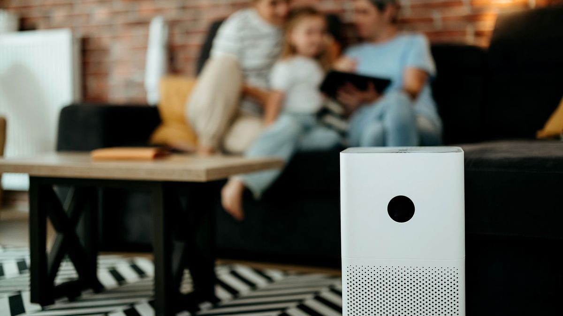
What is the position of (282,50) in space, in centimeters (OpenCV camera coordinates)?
(0, -45, 233)

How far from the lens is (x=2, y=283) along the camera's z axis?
1.65m

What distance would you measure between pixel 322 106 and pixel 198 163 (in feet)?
2.88

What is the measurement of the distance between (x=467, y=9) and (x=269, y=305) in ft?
5.13

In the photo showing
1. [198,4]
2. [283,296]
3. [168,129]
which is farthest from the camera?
[198,4]

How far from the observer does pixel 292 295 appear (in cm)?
154

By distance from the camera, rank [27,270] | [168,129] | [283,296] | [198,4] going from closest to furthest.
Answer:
[283,296] < [27,270] < [168,129] < [198,4]

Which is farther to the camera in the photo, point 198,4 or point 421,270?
point 198,4

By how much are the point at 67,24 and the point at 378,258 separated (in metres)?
2.73

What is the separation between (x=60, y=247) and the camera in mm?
1499

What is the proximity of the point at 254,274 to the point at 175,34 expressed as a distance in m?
1.54

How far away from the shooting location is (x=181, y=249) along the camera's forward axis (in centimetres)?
138

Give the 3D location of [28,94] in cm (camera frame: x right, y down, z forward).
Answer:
(-141, -35, 308)

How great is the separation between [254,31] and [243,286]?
3.76ft

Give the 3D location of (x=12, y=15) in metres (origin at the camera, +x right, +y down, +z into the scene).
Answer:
(-1.52, -0.80, 3.12)

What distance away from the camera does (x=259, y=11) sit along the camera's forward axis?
7.75 feet

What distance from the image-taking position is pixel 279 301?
1.47 m

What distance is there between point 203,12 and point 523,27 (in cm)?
152

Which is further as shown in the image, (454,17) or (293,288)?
(454,17)

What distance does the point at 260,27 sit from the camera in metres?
2.34

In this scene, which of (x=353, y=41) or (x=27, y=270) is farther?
(x=353, y=41)

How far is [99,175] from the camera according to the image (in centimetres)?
126

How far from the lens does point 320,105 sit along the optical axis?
6.70 ft
